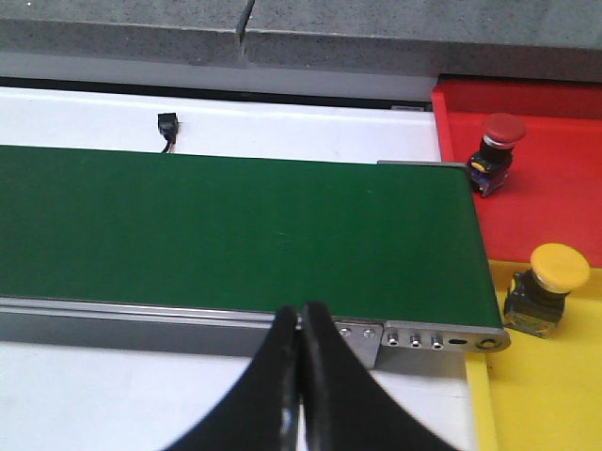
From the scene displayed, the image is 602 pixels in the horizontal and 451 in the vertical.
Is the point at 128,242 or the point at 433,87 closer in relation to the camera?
the point at 128,242

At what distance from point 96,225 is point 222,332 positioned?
0.13 m

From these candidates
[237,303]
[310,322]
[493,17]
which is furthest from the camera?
[493,17]

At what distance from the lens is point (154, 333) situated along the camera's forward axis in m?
0.34

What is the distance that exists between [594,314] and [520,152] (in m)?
0.19

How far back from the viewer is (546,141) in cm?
51.6

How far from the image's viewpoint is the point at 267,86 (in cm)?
56.2

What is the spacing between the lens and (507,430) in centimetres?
32.1

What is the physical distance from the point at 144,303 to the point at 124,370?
0.251 ft

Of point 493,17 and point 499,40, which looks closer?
point 499,40

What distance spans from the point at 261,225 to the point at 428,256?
0.411ft

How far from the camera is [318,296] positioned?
0.32 metres

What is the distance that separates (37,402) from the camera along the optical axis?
1.110 ft

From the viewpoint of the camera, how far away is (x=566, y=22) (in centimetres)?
50.2

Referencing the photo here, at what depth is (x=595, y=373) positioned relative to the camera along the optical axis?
0.35 meters

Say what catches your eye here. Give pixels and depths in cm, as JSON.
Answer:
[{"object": "yellow-capped button", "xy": [548, 287], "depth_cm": 31.9}, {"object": "red tray", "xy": [563, 187], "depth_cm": 47.0}, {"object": "red-capped button", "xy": [494, 149], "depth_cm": 42.3}, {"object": "yellow tray", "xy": [556, 394], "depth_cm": 33.7}]

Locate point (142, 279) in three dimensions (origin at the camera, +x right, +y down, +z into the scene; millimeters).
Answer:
(-108, 45, 324)

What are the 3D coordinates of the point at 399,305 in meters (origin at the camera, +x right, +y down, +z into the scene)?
(0.067, 0.061, 0.309)
